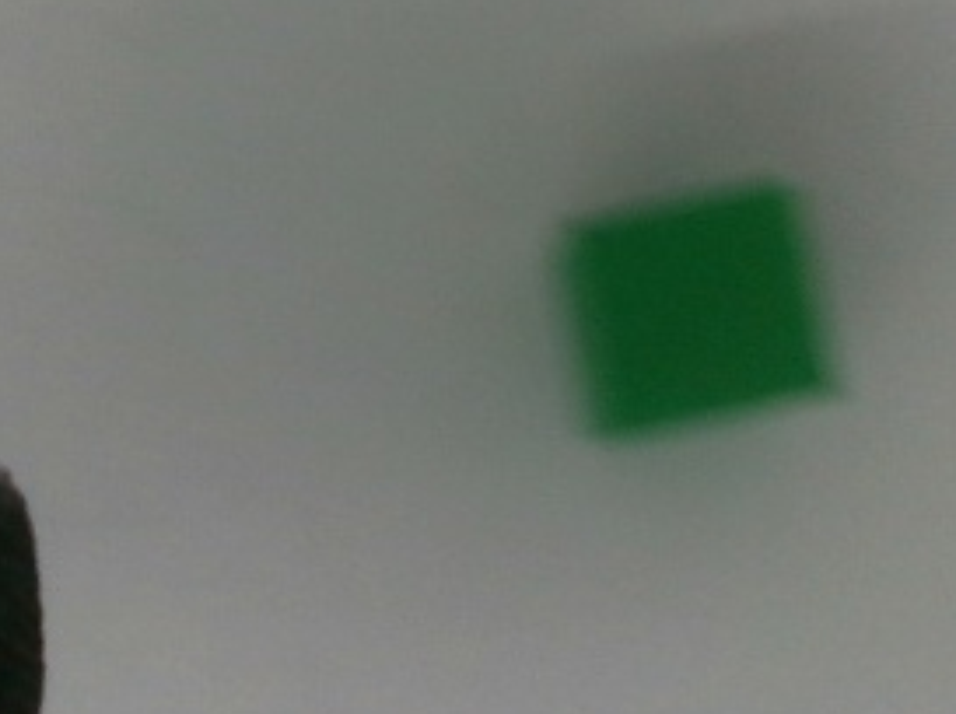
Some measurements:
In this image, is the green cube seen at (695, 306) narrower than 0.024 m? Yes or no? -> No.
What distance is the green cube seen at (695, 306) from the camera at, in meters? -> Close to 0.338 m.
